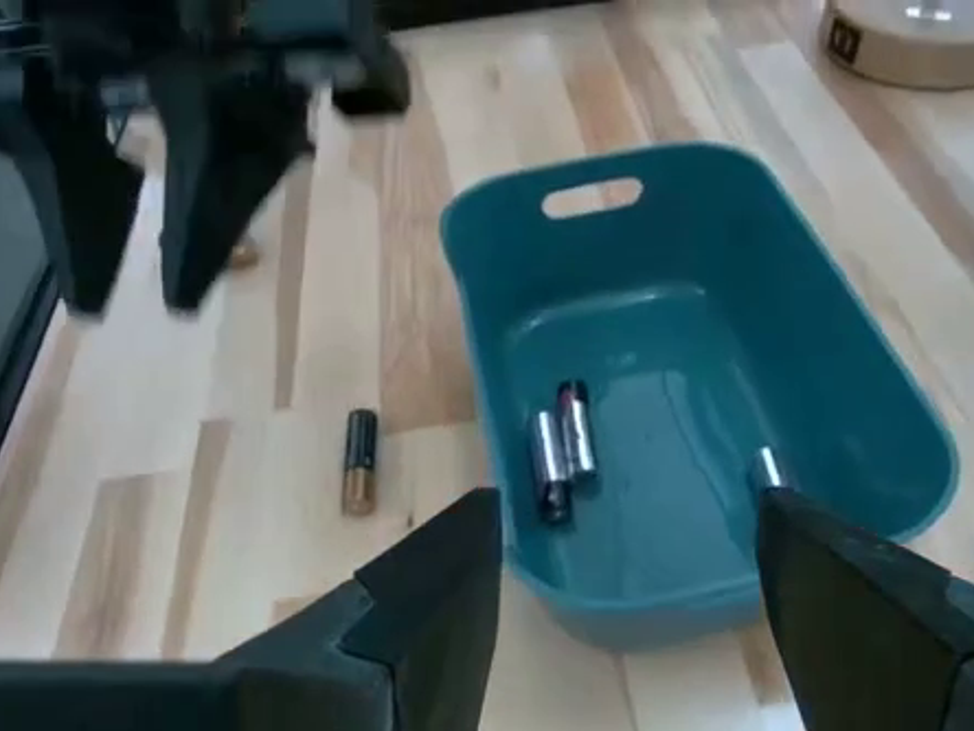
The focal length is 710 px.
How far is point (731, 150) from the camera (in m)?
0.316
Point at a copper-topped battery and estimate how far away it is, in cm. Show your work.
Location: (360, 440)
Edges: (357, 515), (362, 409)
Apparent size = √((362 - 357)² + (515 - 409)²) = 106 px
True size ≈ 5.0 cm
Distance = focal length · true size / apparent size = 710 · 5.0 / 106 = 33.5 cm
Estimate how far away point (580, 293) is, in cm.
36.8
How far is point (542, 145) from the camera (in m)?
0.471
